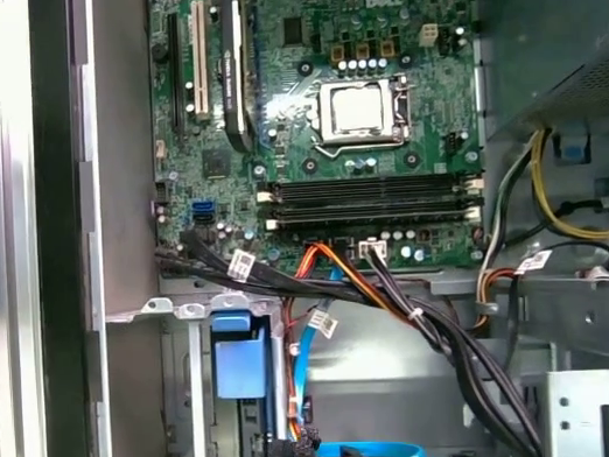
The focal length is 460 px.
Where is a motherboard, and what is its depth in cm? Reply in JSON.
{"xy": [316, 115], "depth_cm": 34.8}
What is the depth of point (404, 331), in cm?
36.0
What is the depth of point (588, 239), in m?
0.291
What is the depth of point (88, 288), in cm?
20.5
